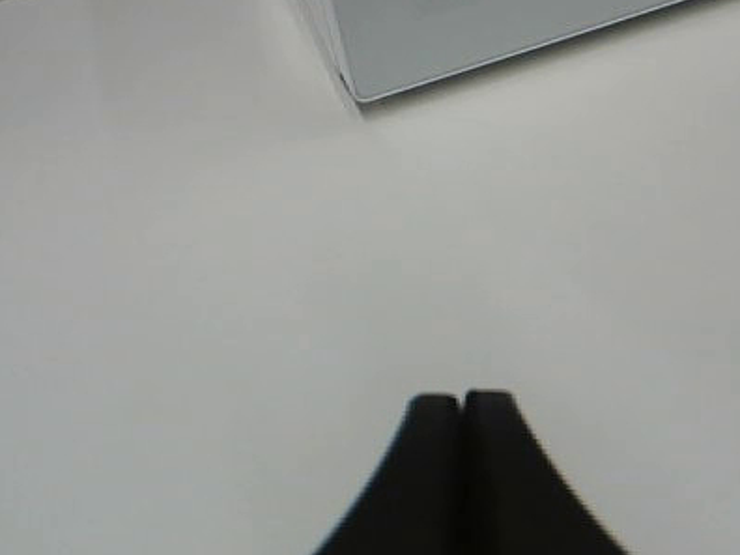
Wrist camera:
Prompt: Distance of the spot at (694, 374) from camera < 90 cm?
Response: Yes.

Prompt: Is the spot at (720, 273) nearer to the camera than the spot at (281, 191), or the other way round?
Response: The spot at (720, 273).

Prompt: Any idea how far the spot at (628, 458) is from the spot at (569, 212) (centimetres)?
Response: Roughly 14.1 cm.

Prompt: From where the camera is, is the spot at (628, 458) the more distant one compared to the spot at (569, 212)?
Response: No.

